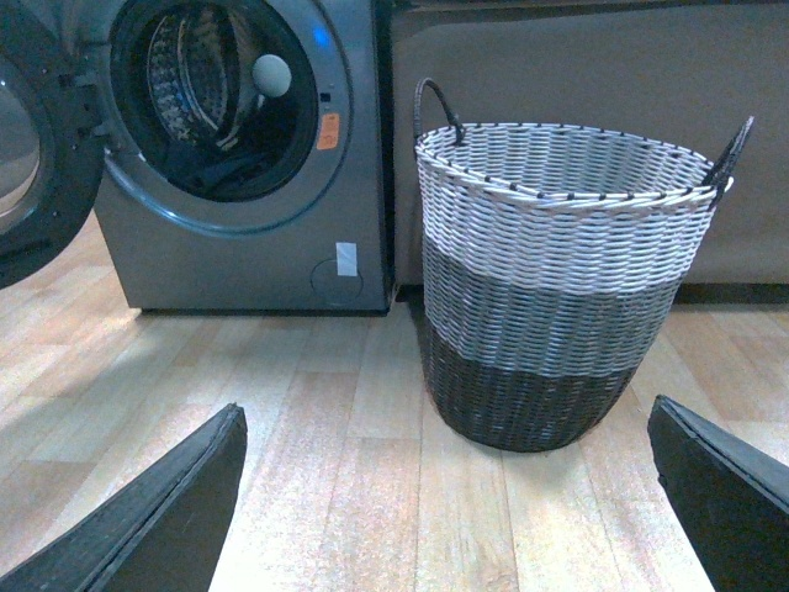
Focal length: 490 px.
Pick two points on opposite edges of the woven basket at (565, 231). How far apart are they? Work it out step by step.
Physical size ~ 53.4 cm
Edge pixels: (542, 449), (581, 127)
Size in pixels = sqrt((581 - 542)**2 + (449 - 127)**2) = 324 px
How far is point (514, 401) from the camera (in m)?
0.72
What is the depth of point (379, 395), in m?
0.91
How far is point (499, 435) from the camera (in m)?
0.77
